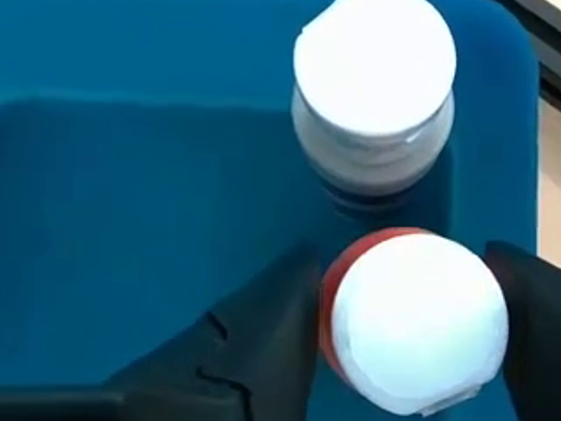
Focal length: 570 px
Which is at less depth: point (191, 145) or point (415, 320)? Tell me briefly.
Point (415, 320) is the nearer one.

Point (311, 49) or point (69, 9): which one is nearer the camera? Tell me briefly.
I'd say point (311, 49).

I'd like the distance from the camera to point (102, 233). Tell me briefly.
It's 20.1 cm away.

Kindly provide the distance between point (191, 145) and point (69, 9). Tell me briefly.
~6.4 cm

